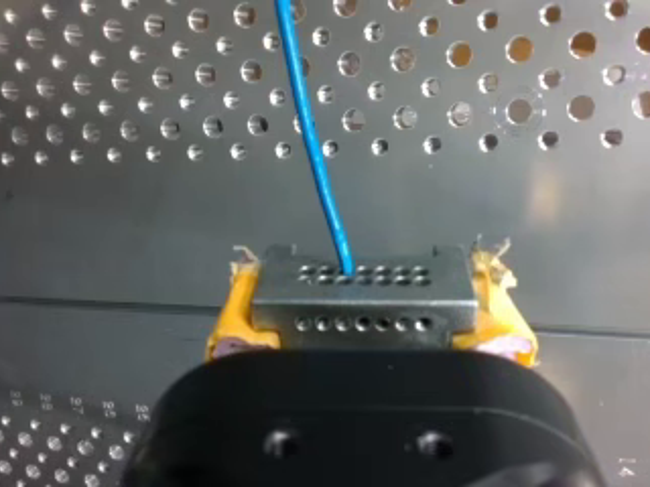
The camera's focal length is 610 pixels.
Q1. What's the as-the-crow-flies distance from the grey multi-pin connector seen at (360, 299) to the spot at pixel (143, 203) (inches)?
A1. 7 inches

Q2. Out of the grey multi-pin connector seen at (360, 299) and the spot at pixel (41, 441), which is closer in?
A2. The grey multi-pin connector seen at (360, 299)

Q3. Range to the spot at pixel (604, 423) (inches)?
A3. 9 inches

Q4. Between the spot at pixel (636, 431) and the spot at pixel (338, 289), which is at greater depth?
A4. The spot at pixel (636, 431)

